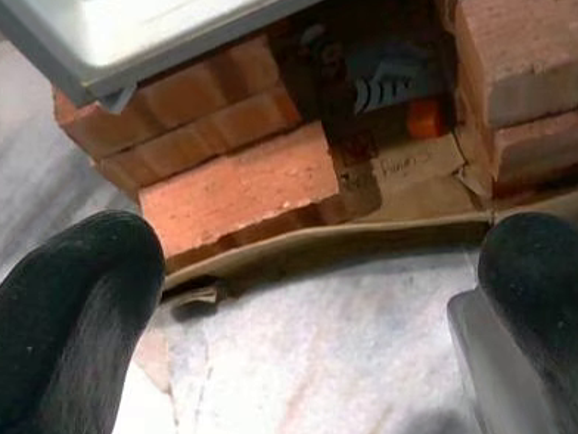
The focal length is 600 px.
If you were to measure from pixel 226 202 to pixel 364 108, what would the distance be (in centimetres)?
19.5

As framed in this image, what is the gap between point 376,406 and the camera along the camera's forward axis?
0.535 metres

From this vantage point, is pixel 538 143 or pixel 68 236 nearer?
pixel 68 236

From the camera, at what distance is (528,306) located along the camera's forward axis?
0.281 feet

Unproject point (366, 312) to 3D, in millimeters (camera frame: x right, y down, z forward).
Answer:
(74, 92, 577)

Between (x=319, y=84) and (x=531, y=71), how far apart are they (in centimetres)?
31.4

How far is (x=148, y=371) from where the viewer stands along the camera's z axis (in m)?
0.613

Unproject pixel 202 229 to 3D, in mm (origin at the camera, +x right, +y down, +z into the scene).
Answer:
(-85, 13, 591)

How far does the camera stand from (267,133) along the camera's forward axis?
24.04 inches

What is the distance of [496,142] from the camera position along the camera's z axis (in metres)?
0.478

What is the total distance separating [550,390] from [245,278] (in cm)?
54.7

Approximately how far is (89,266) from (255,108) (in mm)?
511

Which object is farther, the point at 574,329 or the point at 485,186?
the point at 485,186

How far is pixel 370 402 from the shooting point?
53.8 cm

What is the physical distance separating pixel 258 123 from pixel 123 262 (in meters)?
0.520

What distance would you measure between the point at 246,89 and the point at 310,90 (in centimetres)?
14.1

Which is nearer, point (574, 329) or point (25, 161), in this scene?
point (574, 329)

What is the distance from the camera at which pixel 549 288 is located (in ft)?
0.265

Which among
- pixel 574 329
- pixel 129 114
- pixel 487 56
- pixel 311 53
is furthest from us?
pixel 311 53

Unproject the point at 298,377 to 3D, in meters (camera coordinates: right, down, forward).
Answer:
(0.009, 0.152, 0.567)

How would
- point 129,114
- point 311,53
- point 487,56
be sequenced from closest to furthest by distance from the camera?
point 487,56
point 129,114
point 311,53

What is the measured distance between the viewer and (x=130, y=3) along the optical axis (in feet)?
1.608

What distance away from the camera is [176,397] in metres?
0.591
